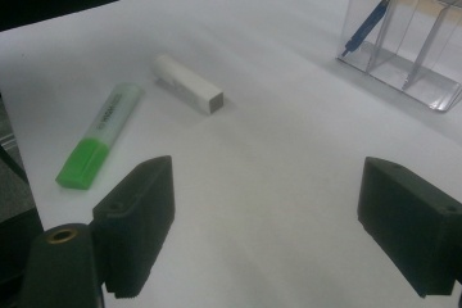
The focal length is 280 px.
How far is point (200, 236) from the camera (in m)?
0.19
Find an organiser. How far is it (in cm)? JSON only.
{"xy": [419, 53], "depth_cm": 24.1}
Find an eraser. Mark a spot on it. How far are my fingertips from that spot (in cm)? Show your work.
Where the fingertips would meet: at (263, 170), depth ≈ 11.2 cm
Eraser: at (190, 86), depth ≈ 26.1 cm
Forward = object depth - fingertip depth = 26.1 - 11.2 = 14.9 cm
Right of the fingertips ≈ -5.6 cm
Down from the fingertips ≈ -7.0 cm
Total distance = √(forward² + right² + down²) = √(14.9² + (-5.6)² + (-7.0)²) = 17.4 cm
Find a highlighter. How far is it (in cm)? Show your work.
Pixel: (100, 136)
Edge pixels: (88, 129), (113, 144)
Size in pixels = √((113 - 88)² + (144 - 129)²) = 29 px
Real size ≈ 2.4 cm
Distance from the camera = focal length × real size / size in pixels = 280 × 2.4 / 29 = 23.2 cm
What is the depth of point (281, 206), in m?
0.20
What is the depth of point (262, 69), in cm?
30.8
